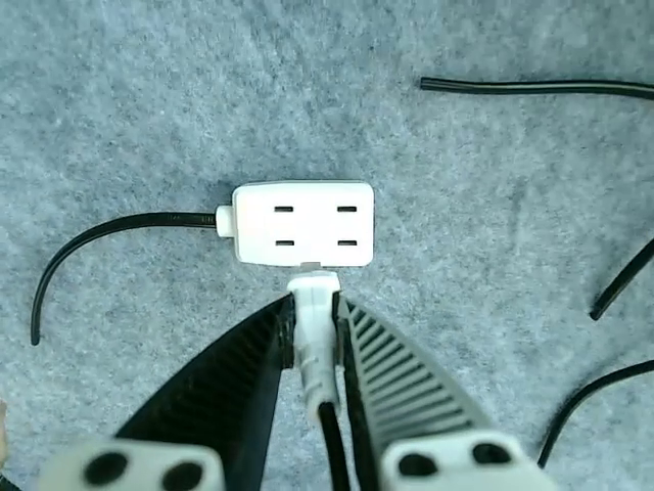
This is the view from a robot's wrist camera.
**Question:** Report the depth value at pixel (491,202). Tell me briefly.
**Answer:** Depth: 17.6 centimeters.

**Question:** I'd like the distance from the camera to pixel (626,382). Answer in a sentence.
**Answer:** Pixel (626,382) sits about 21.5 centimeters away.

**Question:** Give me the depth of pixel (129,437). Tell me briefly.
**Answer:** Maybe 7.8 centimeters.

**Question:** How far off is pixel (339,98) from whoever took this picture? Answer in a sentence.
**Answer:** It's about 16.0 centimeters away.

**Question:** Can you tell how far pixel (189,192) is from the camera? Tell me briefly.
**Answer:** Approximately 17.8 centimeters.

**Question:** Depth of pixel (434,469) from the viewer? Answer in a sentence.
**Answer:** Pixel (434,469) sits about 7.4 centimeters away.

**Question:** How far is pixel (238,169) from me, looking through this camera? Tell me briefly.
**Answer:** Roughly 17.3 centimeters.

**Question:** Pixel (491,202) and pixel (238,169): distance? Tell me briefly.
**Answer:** About 9.6 centimeters apart.

